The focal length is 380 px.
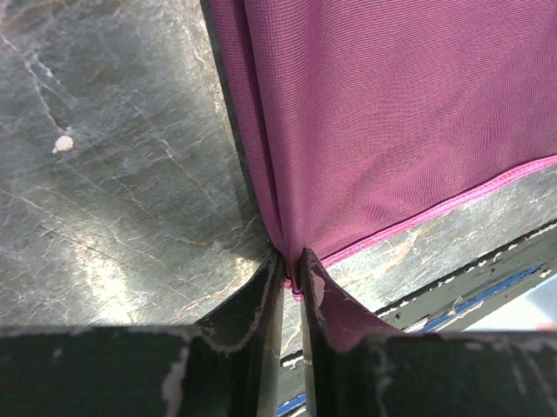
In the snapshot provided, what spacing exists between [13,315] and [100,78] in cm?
7.6

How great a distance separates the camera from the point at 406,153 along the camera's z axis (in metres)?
0.142

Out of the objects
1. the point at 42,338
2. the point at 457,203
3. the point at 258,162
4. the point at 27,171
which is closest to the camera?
the point at 42,338

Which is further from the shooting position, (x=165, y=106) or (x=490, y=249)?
(x=490, y=249)

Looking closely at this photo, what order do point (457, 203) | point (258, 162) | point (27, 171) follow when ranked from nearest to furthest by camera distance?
point (27, 171) → point (258, 162) → point (457, 203)

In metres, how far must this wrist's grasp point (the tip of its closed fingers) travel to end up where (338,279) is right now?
0.048

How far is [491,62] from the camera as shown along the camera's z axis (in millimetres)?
133

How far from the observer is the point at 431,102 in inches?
5.13

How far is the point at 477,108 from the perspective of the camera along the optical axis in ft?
0.476

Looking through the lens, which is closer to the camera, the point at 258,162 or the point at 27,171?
the point at 27,171

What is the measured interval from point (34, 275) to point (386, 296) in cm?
18.5

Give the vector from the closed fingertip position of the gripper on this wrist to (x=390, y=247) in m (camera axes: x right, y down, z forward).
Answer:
(0.052, 0.001, 0.040)

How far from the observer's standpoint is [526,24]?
0.129m

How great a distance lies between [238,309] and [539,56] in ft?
0.493

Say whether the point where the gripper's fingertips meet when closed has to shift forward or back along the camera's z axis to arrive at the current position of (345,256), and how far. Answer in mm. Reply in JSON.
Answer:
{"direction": "forward", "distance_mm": 19}

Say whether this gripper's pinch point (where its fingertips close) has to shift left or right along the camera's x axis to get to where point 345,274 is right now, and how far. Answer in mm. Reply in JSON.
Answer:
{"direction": "right", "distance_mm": 29}

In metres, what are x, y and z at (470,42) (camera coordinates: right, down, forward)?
(0.064, -0.055, 0.121)

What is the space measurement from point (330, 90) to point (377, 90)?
0.018m

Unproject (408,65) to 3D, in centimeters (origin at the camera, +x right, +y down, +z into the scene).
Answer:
(4.1, -4.5, 11.5)

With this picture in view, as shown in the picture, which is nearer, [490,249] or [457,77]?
[457,77]

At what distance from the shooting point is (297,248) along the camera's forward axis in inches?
5.35

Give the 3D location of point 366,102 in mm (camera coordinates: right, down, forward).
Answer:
(28, -33, 117)

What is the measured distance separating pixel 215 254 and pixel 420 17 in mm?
99

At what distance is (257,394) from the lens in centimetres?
5.6

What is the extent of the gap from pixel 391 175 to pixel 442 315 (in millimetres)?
204

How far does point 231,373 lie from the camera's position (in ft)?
0.149

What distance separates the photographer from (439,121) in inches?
5.48
